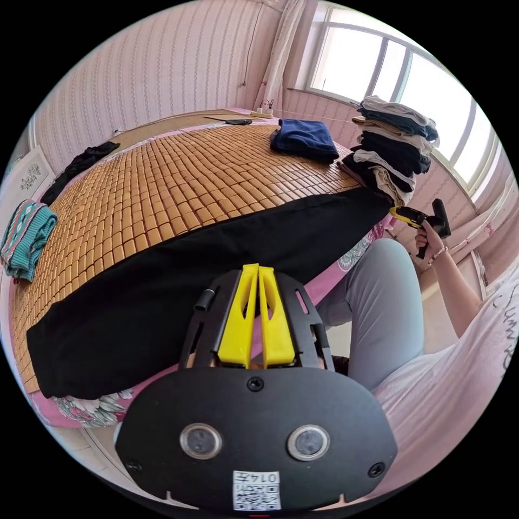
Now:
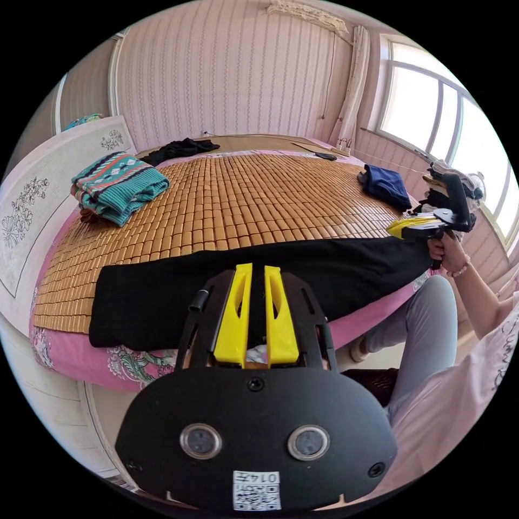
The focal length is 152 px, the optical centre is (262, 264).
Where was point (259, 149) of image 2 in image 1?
[159, 134]
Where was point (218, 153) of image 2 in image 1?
[115, 154]
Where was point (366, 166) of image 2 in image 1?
[280, 121]
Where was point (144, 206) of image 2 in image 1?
[43, 250]
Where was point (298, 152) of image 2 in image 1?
[205, 125]
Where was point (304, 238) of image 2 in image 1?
[150, 243]
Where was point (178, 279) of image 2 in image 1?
[52, 334]
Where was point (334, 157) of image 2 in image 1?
[248, 121]
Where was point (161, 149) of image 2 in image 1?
[65, 170]
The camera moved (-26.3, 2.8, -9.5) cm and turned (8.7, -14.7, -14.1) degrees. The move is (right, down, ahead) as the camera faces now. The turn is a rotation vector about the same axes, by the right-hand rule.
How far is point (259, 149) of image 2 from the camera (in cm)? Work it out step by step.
Match in image 1: (159, 134)
Lens distortion: too large to triangulate
Depth ~ 103.7 cm
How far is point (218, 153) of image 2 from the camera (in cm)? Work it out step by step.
Match in image 1: (115, 154)
Lens distortion: too large to triangulate
Depth ~ 92.6 cm
